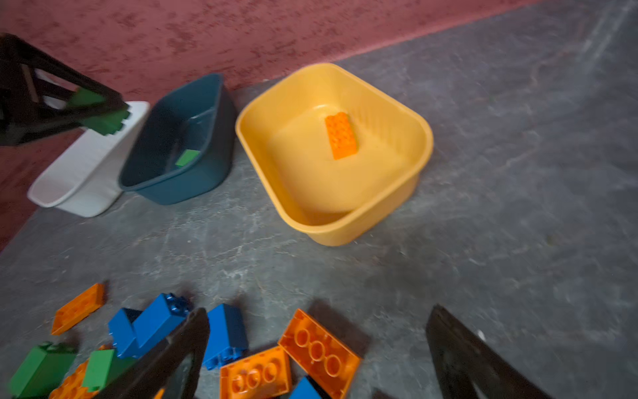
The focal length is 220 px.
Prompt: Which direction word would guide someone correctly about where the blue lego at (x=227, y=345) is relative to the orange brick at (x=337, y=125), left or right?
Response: left

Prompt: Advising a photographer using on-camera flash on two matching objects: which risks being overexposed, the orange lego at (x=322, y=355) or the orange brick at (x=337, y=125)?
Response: the orange lego

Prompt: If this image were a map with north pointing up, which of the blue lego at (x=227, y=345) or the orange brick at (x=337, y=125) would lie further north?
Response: the orange brick

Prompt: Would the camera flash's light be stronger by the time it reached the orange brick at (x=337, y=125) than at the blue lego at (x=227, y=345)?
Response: no

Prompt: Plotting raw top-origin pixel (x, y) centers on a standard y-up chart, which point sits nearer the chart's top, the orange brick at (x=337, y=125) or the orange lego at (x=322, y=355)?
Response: the orange lego

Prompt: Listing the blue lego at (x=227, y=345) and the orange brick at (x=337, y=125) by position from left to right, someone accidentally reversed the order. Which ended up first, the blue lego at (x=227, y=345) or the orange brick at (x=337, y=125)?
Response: the orange brick

